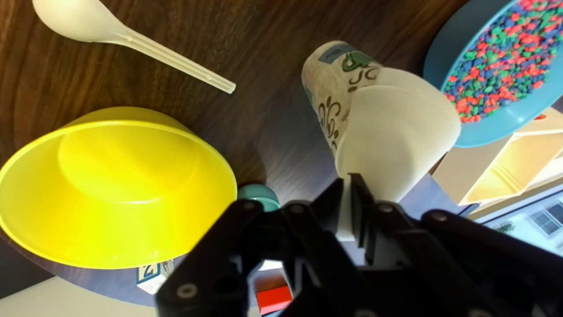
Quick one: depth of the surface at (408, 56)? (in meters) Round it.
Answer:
Maybe 0.33 meters.
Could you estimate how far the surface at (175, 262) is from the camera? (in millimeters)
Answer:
Depth: 429 millimeters.
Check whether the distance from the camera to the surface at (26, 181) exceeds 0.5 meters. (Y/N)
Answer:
N
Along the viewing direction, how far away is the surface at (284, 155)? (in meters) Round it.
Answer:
Close to 0.37 meters.
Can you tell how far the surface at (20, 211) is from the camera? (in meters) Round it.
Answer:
Around 0.25 meters.
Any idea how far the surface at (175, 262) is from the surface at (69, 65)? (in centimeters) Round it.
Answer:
About 28 centimeters apart.
